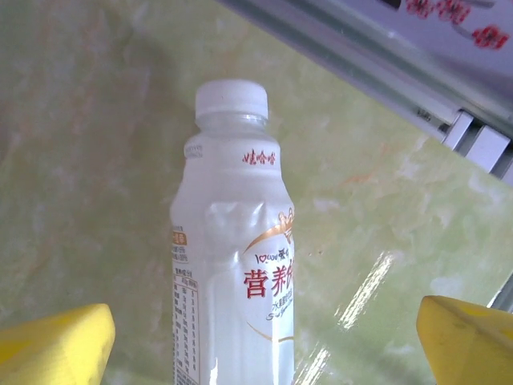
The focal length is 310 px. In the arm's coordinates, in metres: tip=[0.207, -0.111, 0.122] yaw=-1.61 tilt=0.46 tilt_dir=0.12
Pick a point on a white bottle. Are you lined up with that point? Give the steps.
White bottle: at (228, 265)
Going straight down, the gripper lands at: (272, 272)
Offset right in the image ≈ -0.020 m
Offset up in the image ≈ 0.004 m
Image right, in the arm's axes = (cos(yaw), sin(yaw)) = (cos(-1.61), sin(-1.61)) = (-0.039, -0.999)
Image up, in the arm's axes = (-sin(yaw), cos(yaw)) = (0.999, -0.039)
Move = offset right × image right + offset up × image up = -0.020 × (-0.039, -0.999) + 0.004 × (0.999, -0.039) = (0.005, 0.020) m
New position = tip + move = (0.207, -0.111) + (0.005, 0.020) = (0.212, -0.091) m
Distance to move = √(0.005² + 0.020²) = 0.021 m
Lined up (within 0.02 m)? 0.021 ≥ 0.02, so no
